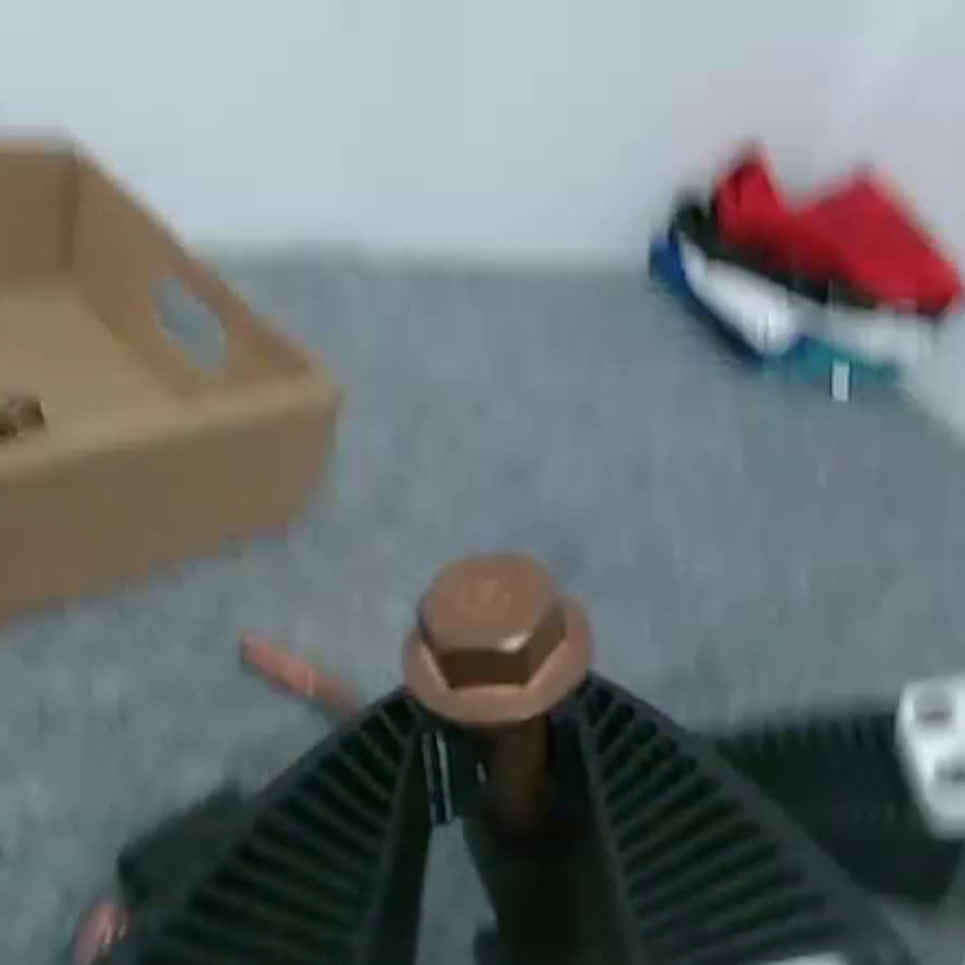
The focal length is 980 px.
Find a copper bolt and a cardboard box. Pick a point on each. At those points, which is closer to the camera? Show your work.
Copper bolt: at (496, 649), depth ~ 10.1 cm
Cardboard box: at (22, 271), depth ~ 43.0 cm
Depths: 10.1 < 43.0
Closer to the camera: copper bolt
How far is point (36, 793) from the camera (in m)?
0.266
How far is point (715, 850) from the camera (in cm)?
8.9
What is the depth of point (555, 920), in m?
0.134
